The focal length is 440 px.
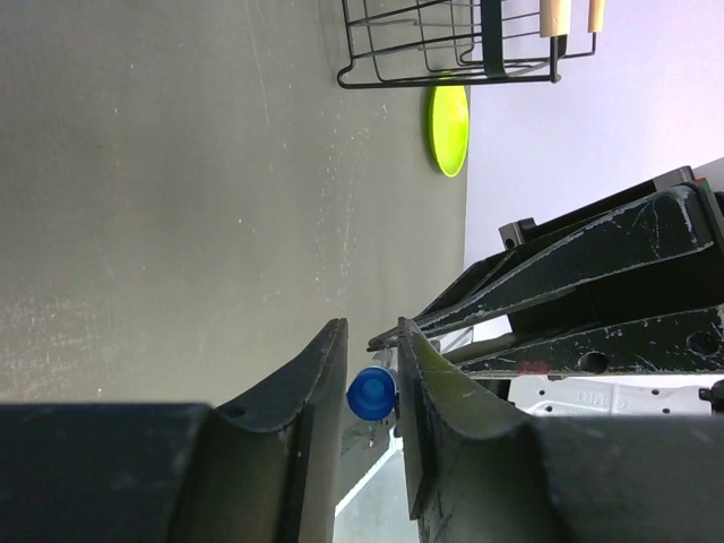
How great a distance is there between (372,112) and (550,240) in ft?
1.102

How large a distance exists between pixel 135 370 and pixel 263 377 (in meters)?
0.116

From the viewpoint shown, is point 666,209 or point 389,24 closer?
point 666,209

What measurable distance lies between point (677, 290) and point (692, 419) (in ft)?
0.466

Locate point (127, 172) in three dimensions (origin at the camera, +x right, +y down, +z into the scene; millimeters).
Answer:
(-134, -56, 245)

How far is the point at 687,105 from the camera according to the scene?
67.8cm

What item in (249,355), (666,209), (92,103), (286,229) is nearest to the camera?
(666,209)

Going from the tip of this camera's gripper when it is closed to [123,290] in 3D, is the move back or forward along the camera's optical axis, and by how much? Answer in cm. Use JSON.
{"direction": "forward", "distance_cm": 10.0}

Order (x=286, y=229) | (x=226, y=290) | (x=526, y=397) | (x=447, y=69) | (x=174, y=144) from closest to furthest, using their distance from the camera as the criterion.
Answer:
1. (x=174, y=144)
2. (x=226, y=290)
3. (x=286, y=229)
4. (x=526, y=397)
5. (x=447, y=69)

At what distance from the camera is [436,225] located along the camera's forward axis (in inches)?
26.76

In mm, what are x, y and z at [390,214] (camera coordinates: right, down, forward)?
(28, -70, 540)

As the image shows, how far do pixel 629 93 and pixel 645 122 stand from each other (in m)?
0.055

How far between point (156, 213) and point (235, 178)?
0.227 feet

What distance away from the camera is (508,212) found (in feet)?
2.721

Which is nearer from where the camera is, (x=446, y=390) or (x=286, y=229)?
(x=446, y=390)

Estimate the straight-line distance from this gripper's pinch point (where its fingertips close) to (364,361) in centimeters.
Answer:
37.5

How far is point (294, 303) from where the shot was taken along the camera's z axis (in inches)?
15.35

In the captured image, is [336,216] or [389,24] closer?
[336,216]

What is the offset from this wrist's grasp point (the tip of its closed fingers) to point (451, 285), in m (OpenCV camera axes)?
(0.039, -0.013, 0.061)

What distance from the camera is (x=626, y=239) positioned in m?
0.147

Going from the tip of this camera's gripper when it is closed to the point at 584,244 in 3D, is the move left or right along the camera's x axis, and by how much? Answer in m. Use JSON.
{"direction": "right", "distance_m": 0.076}

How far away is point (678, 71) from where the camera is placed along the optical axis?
678 millimetres

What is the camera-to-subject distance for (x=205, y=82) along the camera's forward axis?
285 millimetres

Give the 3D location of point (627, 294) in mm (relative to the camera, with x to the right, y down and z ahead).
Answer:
(96, 8, 163)

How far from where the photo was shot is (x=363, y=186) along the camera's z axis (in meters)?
0.475

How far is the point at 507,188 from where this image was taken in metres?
0.824

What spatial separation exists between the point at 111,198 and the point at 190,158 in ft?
0.194
